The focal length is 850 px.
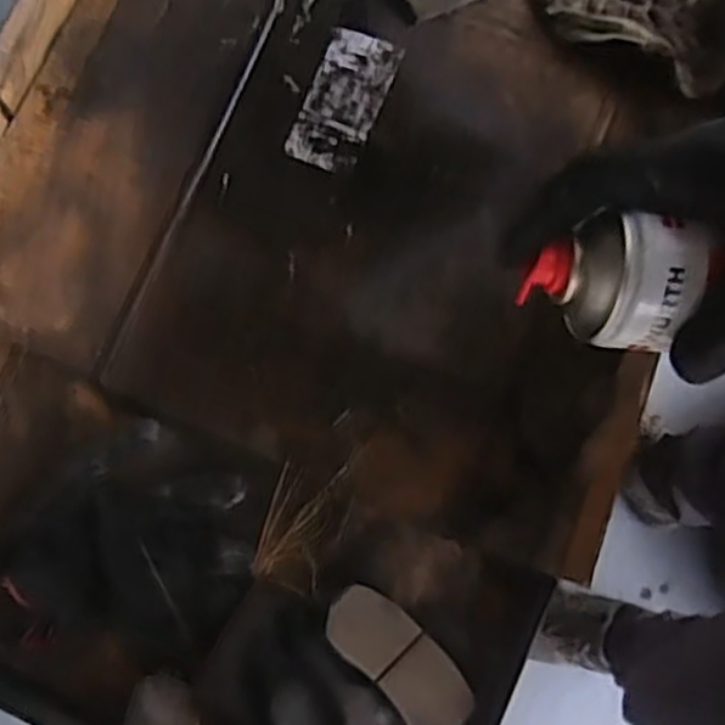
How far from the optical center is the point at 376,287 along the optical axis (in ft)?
1.83

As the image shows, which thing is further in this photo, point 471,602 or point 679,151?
point 471,602

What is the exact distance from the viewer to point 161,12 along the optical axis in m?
0.62

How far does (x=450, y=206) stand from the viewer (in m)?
0.57

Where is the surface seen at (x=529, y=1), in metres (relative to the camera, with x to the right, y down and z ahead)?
(0.114, -0.247, 0.601)

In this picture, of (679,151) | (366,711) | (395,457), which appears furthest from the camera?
(395,457)

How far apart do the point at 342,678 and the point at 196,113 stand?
0.39 meters

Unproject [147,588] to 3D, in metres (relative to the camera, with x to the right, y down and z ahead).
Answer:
(-0.133, 0.140, 0.518)

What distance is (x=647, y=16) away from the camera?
583mm

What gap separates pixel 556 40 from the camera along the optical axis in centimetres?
59.5

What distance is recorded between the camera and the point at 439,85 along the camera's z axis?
0.59 metres

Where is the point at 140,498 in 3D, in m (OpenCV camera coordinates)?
(-0.141, 0.086, 0.533)

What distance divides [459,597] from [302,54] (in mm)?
382

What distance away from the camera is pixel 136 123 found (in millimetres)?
589

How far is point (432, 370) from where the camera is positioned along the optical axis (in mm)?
551

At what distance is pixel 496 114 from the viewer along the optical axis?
0.59 meters

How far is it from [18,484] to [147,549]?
97 mm

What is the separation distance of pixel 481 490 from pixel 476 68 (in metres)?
0.29

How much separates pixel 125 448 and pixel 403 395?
17.9cm

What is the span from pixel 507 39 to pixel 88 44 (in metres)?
0.29

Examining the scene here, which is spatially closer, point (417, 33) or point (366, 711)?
point (366, 711)

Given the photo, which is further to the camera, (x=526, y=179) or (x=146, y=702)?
(x=526, y=179)

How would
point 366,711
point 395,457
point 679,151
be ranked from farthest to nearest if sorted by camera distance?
point 395,457 > point 366,711 > point 679,151
